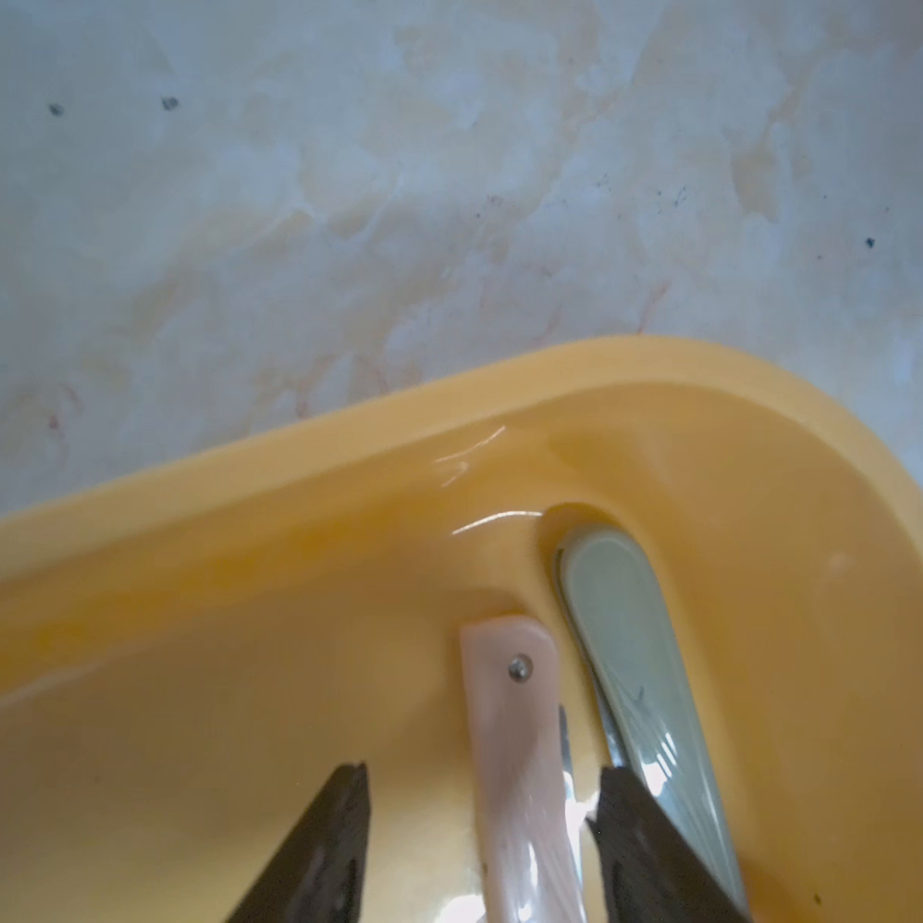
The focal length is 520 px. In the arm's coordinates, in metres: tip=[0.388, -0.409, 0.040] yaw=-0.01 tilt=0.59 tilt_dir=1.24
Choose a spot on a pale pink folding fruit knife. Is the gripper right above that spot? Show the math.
Pale pink folding fruit knife: at (511, 702)
Going straight down, the gripper lands at: (453, 751)
Error right in the image: about 0.009 m
Error up in the image: about 0.011 m
Image right, in the arm's axes = (cos(yaw), sin(yaw)) = (cos(-0.01), sin(-0.01)) = (1.000, -0.010)
Image up, in the arm's axes = (-sin(yaw), cos(yaw)) = (0.010, 1.000)
Move = error right * image right + error up * image up = 0.009 * (1.000, -0.010) + 0.011 * (0.010, 1.000) = (0.009, 0.011) m
Target = tip + move = (0.388, -0.409) + (0.009, 0.011) = (0.397, -0.398) m
Distance to move = sqrt(0.009^2 + 0.011^2) = 0.014 m
Lined up (within 0.02 m)? 0.014 < 0.02, so yes
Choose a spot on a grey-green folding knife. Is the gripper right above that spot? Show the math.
Grey-green folding knife: at (632, 639)
Going straight down, the gripper lands at: (453, 751)
Error right in the image: about 0.035 m
Error up in the image: about 0.020 m
Image right, in the arm's axes = (cos(yaw), sin(yaw)) = (cos(-0.01), sin(-0.01)) = (1.000, -0.010)
Image up, in the arm's axes = (-sin(yaw), cos(yaw)) = (0.010, 1.000)
Move = error right * image right + error up * image up = 0.035 * (1.000, -0.010) + 0.020 * (0.010, 1.000) = (0.035, 0.020) m
Target = tip + move = (0.388, -0.409) + (0.035, 0.020) = (0.423, -0.389) m
Distance to move = sqrt(0.035^2 + 0.020^2) = 0.040 m
Lined up (within 0.02 m)? 0.040 >= 0.02, so no
